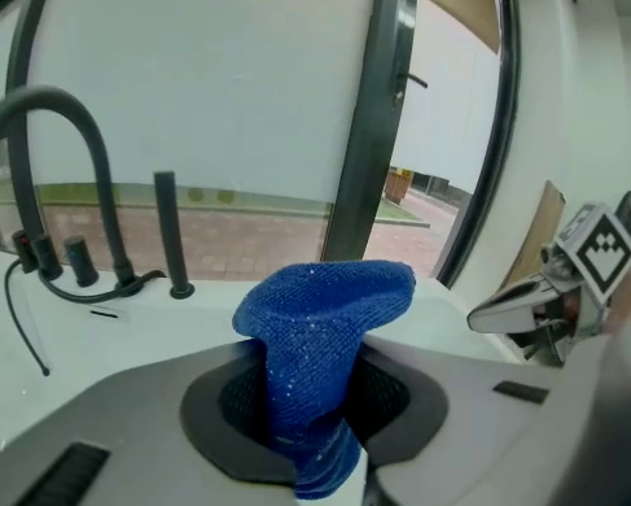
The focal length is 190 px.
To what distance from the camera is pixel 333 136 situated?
65.1 centimetres

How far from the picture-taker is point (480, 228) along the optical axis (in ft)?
3.300

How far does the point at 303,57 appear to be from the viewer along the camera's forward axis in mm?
477

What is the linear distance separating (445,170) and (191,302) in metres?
1.101

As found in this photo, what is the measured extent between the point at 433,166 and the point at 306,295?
3.251ft

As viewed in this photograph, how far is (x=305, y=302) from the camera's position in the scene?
0.083m

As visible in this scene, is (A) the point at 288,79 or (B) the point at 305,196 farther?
(B) the point at 305,196

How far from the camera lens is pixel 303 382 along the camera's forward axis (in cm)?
7.6

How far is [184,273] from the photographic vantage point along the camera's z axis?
270mm

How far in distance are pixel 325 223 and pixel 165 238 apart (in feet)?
2.223

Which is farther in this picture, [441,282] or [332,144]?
[441,282]

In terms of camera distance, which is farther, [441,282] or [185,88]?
[441,282]

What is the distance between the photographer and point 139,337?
243 millimetres

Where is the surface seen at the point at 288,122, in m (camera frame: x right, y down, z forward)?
(-0.092, -0.451, 0.589)

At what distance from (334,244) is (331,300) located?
0.767 metres

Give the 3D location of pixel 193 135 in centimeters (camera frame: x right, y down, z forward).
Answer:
(-41.6, -39.9, 53.2)

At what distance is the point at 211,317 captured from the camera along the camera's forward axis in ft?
0.903

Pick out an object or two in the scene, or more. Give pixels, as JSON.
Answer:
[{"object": "window", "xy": [217, 65]}]
